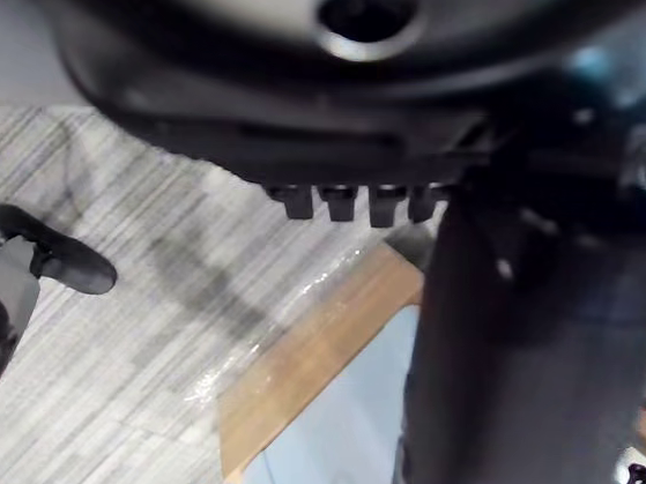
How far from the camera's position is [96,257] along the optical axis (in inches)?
23.54

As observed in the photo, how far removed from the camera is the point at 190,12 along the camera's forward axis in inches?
1.67

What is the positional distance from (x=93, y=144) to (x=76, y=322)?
312 mm

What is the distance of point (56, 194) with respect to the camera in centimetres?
56.1

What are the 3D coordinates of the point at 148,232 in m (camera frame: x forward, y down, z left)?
(0.619, -0.013, 0.292)

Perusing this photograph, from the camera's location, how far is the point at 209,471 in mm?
909

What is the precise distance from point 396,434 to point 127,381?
0.555 m

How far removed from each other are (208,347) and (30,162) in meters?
0.430

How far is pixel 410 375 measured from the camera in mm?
65

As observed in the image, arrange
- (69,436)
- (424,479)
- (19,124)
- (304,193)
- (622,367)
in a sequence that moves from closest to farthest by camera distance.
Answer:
(622,367) → (424,479) → (304,193) → (19,124) → (69,436)

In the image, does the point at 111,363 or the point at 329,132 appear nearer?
the point at 329,132

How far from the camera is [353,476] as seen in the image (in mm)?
466

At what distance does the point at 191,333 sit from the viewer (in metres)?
0.719

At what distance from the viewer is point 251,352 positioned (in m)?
0.791

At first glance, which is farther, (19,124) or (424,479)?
(19,124)

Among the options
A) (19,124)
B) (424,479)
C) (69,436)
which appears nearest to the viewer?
(424,479)

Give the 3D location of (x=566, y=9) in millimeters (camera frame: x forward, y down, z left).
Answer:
(37, -25, -26)

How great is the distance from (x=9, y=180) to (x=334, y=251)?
52.7cm

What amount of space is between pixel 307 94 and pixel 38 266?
655 mm

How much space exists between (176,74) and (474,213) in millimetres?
43

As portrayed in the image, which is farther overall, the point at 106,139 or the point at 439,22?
the point at 106,139

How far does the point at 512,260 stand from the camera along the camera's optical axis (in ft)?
0.137

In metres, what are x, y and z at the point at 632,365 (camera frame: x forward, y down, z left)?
(0.037, 0.015, -0.037)
